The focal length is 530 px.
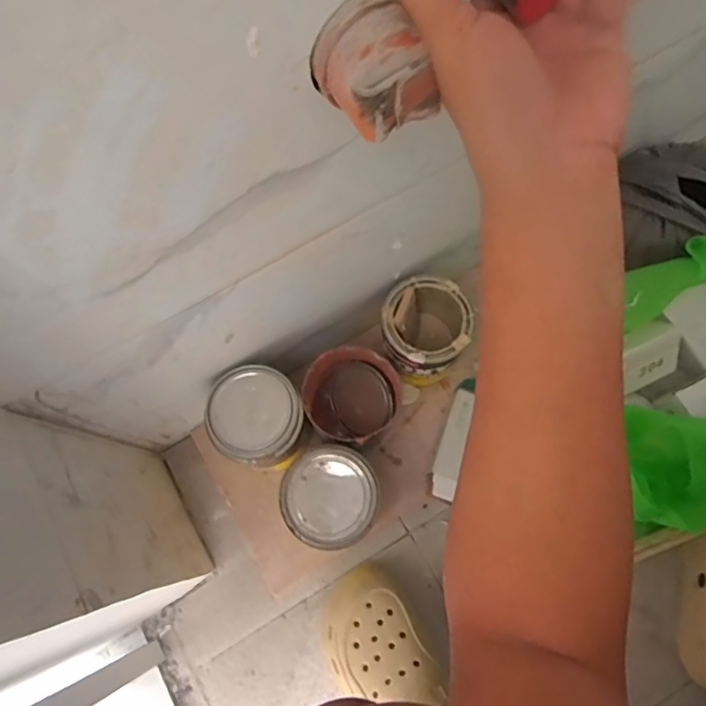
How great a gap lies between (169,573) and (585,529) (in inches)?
16.26

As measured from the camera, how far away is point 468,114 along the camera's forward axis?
0.241 m

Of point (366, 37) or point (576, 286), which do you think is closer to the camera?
point (576, 286)

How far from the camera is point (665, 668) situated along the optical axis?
62.2cm

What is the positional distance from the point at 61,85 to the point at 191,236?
0.464 ft

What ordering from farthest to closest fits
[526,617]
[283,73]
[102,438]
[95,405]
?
1. [102,438]
2. [95,405]
3. [283,73]
4. [526,617]

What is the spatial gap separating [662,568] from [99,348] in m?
0.687

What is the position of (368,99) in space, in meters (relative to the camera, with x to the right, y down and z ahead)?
(0.008, -0.128, 0.269)

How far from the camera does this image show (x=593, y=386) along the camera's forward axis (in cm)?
25.2

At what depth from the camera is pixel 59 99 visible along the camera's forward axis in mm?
235

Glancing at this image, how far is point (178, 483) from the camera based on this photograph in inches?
27.17

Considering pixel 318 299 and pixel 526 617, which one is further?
pixel 318 299

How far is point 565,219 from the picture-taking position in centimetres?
23.4

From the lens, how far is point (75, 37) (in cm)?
21.5

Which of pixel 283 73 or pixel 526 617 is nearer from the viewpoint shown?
pixel 526 617

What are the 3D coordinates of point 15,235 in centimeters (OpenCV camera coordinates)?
(-17.9, -6.3, 28.3)

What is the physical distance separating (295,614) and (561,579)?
0.475 m

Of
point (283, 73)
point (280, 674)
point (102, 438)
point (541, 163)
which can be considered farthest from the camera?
point (280, 674)

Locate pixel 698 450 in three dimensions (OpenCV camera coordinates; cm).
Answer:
(31.2, 8.8, 48.1)

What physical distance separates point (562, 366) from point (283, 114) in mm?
213

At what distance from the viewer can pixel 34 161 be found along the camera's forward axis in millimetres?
251

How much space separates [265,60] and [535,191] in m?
0.155

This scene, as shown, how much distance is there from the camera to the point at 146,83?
24.9 centimetres
